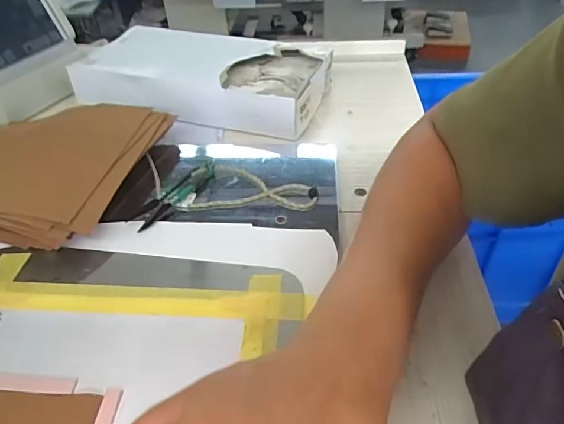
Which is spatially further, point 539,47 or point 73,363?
point 73,363

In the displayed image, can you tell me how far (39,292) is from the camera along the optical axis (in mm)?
350

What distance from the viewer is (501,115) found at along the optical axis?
11.21 inches

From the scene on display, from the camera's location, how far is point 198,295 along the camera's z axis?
1.122ft

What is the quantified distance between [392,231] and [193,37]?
1.603ft

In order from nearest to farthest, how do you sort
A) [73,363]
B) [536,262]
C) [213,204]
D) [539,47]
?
[539,47]
[73,363]
[213,204]
[536,262]

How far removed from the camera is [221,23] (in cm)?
266.4

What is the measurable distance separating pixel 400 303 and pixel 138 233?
0.239m

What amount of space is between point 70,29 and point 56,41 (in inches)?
0.99

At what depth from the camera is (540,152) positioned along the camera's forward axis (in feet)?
0.864

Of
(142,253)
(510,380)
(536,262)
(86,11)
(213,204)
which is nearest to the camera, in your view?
(510,380)

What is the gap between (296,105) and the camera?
1.662 ft

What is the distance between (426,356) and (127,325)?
209 mm

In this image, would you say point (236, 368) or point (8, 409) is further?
point (8, 409)

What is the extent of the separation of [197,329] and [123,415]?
2.73 inches

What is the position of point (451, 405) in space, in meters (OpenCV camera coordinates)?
(0.108, 0.123, 0.292)

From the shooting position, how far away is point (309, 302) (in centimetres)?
33.2

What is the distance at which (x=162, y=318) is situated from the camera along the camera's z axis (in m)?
0.327

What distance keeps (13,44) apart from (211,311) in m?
0.491

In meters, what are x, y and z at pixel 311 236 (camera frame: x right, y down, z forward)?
(0.025, 0.020, 0.382)

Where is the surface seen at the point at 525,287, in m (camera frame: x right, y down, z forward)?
(0.302, 0.093, 0.568)

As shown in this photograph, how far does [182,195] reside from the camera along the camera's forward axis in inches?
16.97

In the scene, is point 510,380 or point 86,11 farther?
point 86,11
